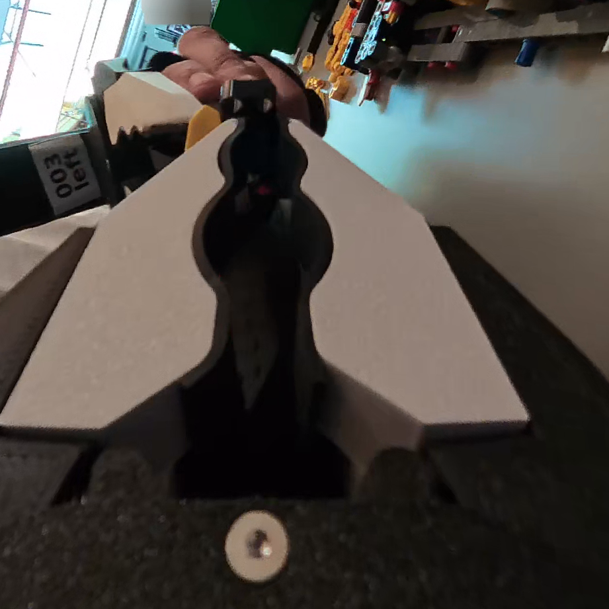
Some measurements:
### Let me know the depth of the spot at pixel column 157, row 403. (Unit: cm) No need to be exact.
7cm

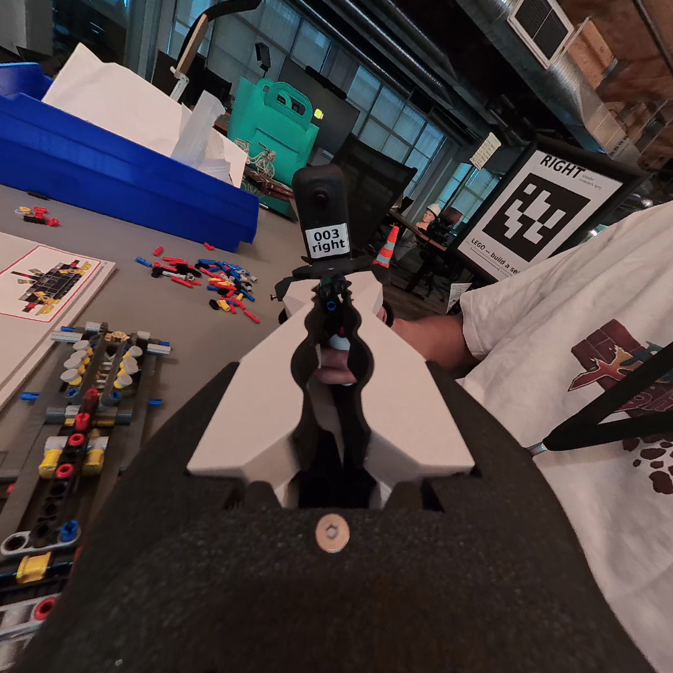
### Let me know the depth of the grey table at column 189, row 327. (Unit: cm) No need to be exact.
29cm

